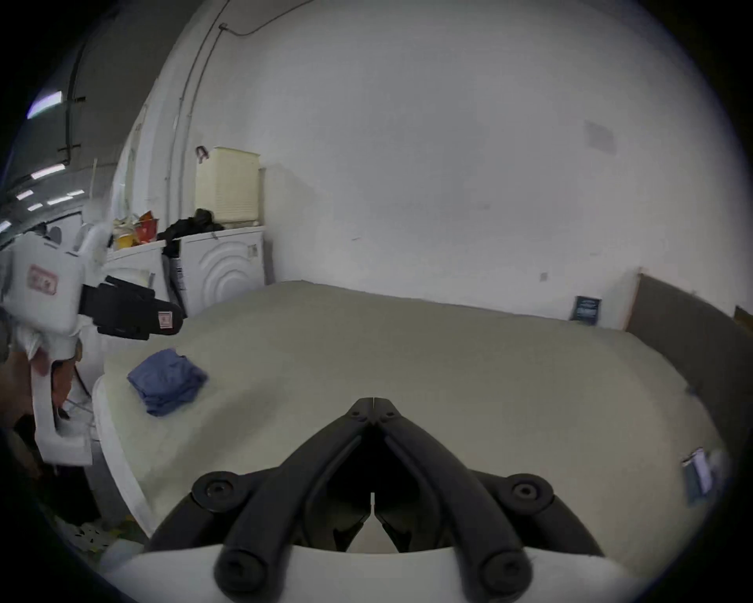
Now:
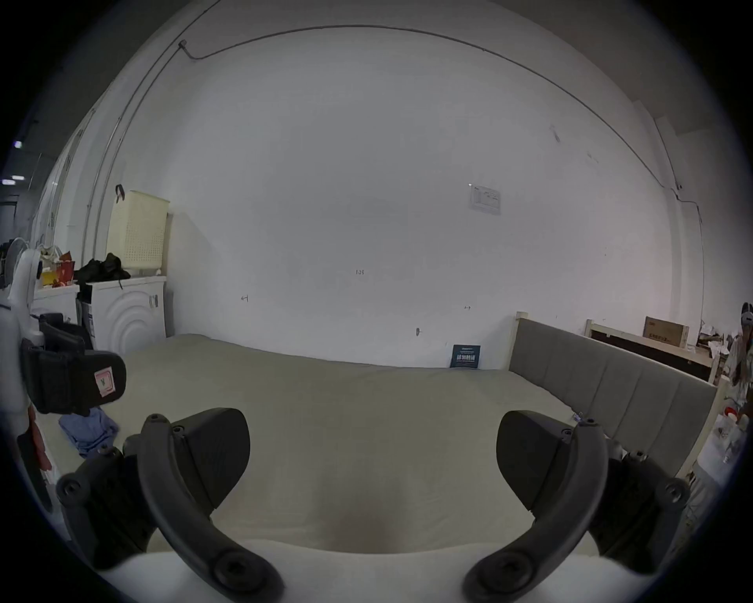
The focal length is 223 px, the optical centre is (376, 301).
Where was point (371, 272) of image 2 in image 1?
[494, 208]
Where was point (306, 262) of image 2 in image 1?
[423, 198]
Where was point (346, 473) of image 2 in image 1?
[496, 424]
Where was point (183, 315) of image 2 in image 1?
[286, 263]
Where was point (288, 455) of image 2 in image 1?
[426, 400]
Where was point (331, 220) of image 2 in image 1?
[446, 153]
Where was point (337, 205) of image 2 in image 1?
[449, 137]
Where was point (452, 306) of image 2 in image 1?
[577, 251]
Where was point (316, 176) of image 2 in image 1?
[421, 110]
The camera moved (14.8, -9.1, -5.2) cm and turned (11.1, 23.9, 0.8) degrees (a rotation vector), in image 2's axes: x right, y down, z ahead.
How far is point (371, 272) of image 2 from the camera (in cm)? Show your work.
In image 1: (494, 208)
Lens distortion: too large to triangulate
Depth by eye: about 113.8 cm
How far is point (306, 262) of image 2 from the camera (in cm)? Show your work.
In image 1: (423, 198)
Lens distortion: too large to triangulate
Depth by eye: about 111.8 cm
